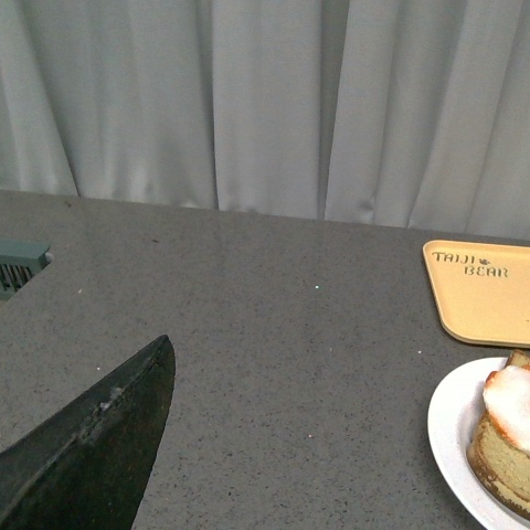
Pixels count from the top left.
L/R of the plate at column 456, row 405 w.r.t. gripper - right
remaining stroke from the gripper tips to the plate at column 456, row 405 - 207 mm
the plate at column 456, row 405 offset above or below gripper aim (wrist camera) - down by 240 mm
